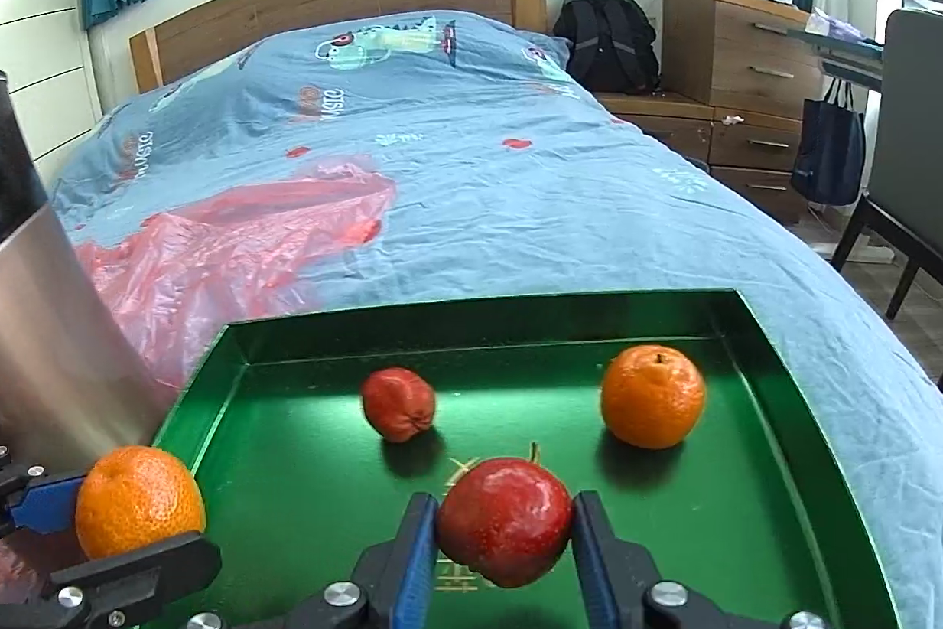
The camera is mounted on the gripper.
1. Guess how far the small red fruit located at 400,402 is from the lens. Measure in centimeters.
~19.8 cm
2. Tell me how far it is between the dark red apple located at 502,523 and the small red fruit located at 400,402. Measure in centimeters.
~10.6 cm
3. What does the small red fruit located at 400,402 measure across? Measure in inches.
~1.2 in
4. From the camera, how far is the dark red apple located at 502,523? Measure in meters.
~0.104 m
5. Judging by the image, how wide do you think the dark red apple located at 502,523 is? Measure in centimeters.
~3.1 cm
